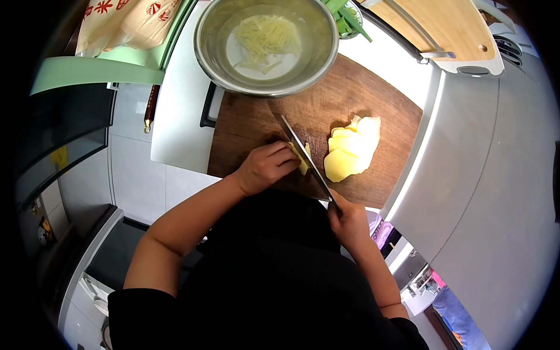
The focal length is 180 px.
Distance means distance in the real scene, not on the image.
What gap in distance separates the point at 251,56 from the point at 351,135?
0.22 meters

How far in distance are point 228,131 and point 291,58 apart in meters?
0.16

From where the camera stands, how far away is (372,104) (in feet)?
1.03

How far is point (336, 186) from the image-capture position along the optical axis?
0.38 meters

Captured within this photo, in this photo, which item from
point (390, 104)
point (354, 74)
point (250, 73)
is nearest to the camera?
point (250, 73)

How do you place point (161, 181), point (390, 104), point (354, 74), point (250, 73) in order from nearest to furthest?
1. point (250, 73)
2. point (354, 74)
3. point (390, 104)
4. point (161, 181)

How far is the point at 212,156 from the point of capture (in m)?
0.32

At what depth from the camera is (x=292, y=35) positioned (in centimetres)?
23.6

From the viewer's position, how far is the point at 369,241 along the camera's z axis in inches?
10.54

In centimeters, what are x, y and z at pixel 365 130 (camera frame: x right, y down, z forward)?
(15.6, -8.3, 30.0)

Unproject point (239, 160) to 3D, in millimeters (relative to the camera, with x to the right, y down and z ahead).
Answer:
(-75, -27, 327)

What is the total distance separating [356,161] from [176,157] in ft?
1.13

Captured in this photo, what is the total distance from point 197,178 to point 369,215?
114.6cm

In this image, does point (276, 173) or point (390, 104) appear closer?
point (276, 173)

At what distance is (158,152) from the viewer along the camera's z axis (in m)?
0.31

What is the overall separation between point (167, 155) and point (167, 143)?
26 mm

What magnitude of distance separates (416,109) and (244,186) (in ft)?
1.43

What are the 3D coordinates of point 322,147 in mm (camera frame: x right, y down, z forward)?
(81, -54, 338)

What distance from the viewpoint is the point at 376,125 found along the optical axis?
296 mm

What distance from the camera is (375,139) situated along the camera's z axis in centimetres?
30.8

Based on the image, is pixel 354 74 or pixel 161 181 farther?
pixel 161 181

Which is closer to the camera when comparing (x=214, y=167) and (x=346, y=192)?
(x=214, y=167)

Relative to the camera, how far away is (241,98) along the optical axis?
0.917 ft
